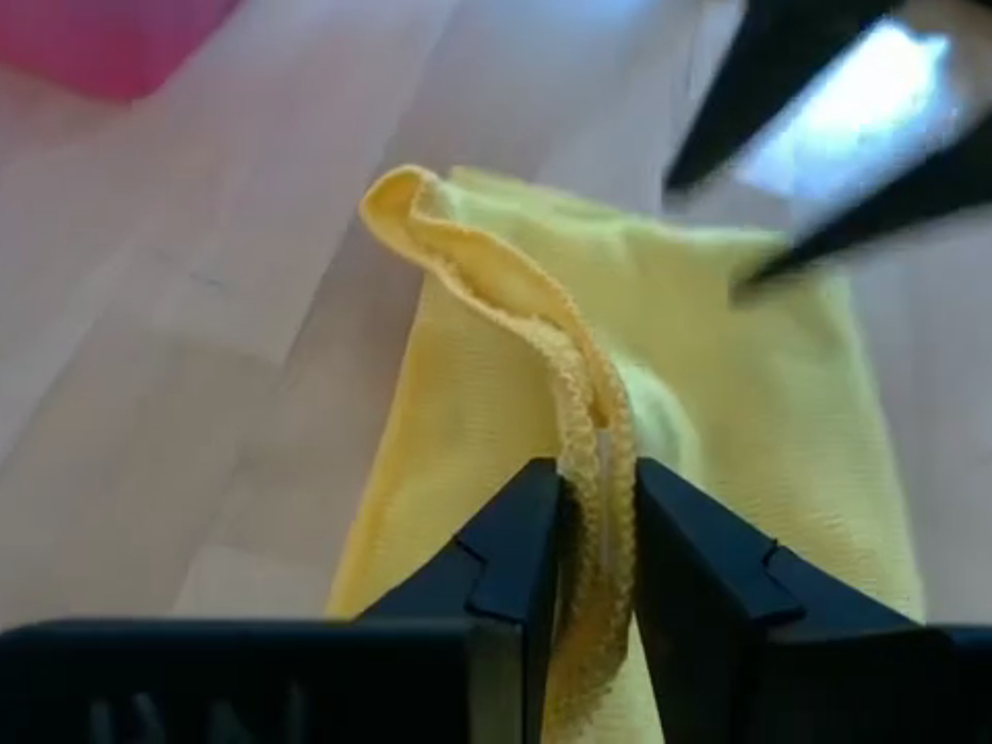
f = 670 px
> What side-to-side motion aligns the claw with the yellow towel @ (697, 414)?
0.034 m to the right
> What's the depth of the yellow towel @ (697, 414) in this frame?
0.182 m
